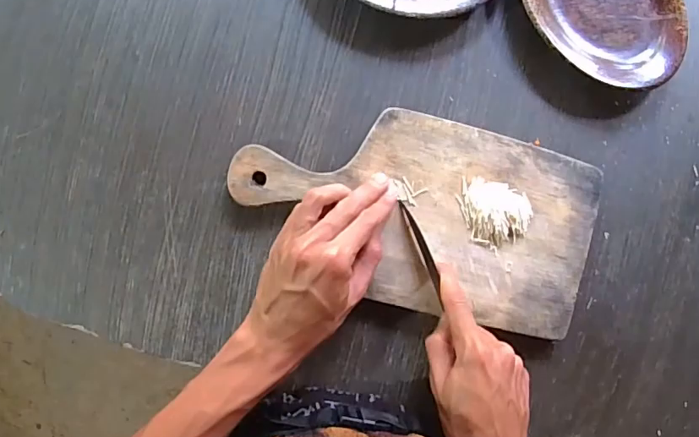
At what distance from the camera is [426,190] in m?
0.429

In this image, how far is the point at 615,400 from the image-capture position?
45.7 cm

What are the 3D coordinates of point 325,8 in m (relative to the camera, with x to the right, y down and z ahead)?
(-0.018, -0.187, 0.435)

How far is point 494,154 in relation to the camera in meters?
0.429

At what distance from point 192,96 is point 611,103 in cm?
38.7

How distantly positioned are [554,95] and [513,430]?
293mm

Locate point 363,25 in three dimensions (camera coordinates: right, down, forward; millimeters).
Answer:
(15, -170, 435)

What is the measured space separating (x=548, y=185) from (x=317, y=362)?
10.07 inches

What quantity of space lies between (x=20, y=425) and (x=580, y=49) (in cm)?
177.2

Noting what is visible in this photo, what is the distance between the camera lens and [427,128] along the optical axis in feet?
1.395

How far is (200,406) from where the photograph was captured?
0.358 metres

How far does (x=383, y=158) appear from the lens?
0.424 m

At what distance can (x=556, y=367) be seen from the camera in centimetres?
45.1

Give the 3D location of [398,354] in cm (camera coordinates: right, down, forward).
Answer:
(4.4, 11.8, 44.1)

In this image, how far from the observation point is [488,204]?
423mm

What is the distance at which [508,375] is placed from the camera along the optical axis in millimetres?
366
